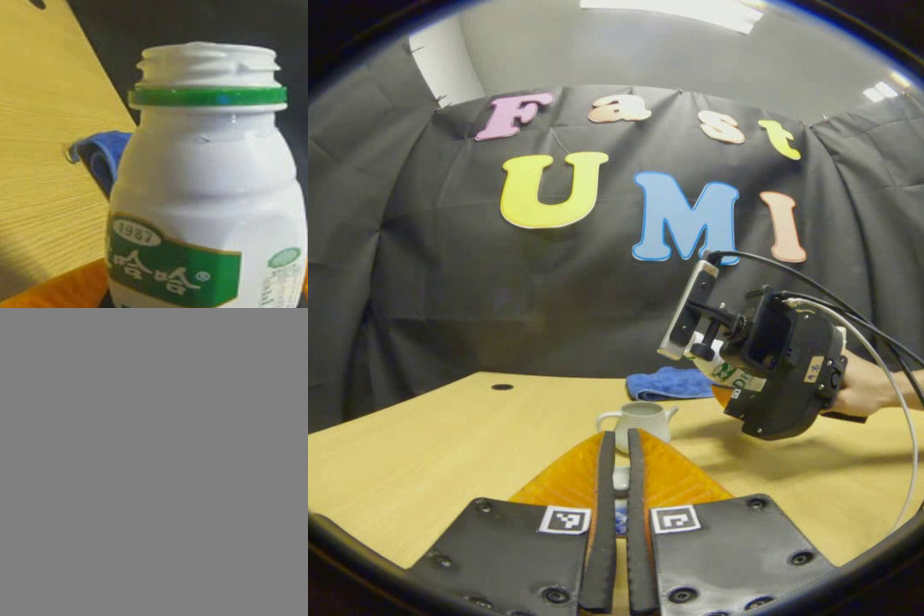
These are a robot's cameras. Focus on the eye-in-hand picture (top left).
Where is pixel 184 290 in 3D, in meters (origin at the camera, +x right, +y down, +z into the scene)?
(0.007, 0.041, 0.078)

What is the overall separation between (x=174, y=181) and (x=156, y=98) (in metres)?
0.02

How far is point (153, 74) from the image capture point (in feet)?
0.28

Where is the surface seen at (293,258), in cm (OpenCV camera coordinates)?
(4.0, 3.5, 8.3)

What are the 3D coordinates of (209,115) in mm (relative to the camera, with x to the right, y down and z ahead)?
(14, -11, 78)

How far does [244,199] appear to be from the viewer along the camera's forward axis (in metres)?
0.07

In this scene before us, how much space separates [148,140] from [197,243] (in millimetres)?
33

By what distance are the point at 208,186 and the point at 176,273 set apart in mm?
28

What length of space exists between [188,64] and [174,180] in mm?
33

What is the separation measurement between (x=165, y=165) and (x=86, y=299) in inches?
2.61

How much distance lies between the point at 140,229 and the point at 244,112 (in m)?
0.04

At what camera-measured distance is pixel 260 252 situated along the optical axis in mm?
77

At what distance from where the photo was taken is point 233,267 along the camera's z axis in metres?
0.07

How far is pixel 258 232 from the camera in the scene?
0.07 m

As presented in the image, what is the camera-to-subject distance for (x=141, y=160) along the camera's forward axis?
0.09m

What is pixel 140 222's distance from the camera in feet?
0.27

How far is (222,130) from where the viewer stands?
0.255 feet

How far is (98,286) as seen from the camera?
0.11 metres
